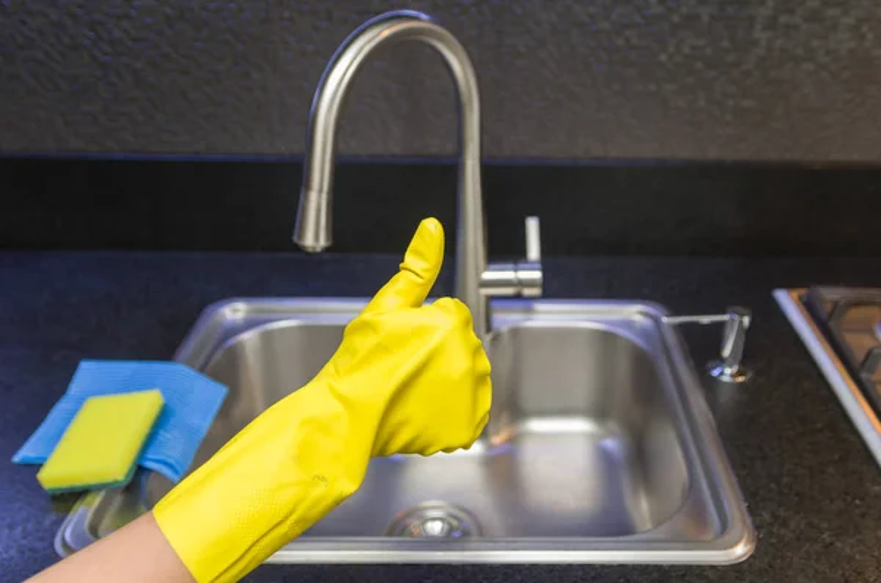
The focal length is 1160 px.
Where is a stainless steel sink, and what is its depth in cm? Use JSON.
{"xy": [532, 458], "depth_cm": 107.3}
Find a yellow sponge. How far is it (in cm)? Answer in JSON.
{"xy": [102, 442], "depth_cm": 88.1}
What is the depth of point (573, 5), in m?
1.065
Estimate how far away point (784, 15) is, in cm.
106.4
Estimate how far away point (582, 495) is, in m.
1.030
